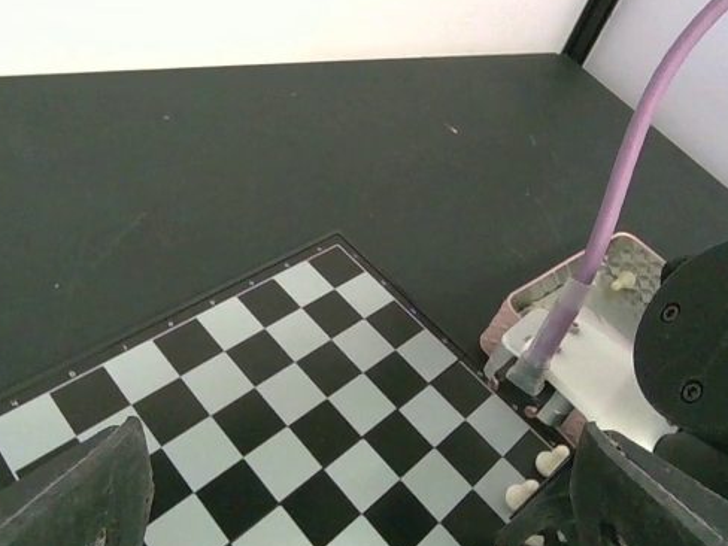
- How far off is the spot at (515, 300) from whoever took this picture, in mm? Format: JSON
- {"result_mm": 424}
- From the camera, how far is the spot at (196, 512), in mm? Format: JSON
- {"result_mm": 300}
- What's the range from the camera to the spot at (707, 314), in mm? Format: JSON
- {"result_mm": 159}
- Depth estimate for the spot at (52, 372), please. Report lengths in mm. Format: JSON
- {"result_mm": 332}
- which one is more distant the spot at (26, 60) or the spot at (464, 427)
Format: JSON
- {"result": "spot at (26, 60)"}
- What's the depth of the spot at (403, 525) in this frame, in mm? Format: JSON
- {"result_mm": 321}
